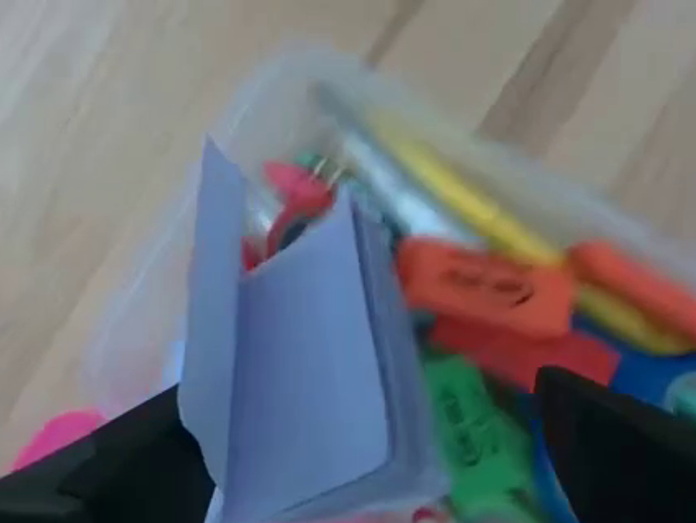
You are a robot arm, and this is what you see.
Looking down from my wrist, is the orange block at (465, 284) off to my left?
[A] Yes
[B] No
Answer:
B
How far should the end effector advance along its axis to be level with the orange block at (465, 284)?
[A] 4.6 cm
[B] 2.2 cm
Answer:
A
